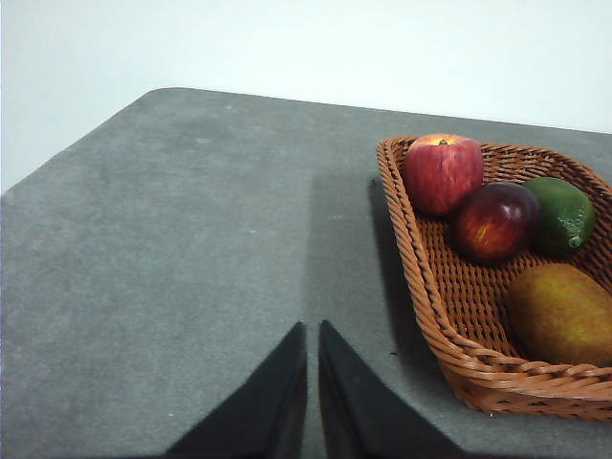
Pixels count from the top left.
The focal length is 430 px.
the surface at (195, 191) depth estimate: 429 mm
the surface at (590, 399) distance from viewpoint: 192 mm
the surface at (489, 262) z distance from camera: 338 mm
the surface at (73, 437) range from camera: 212 mm
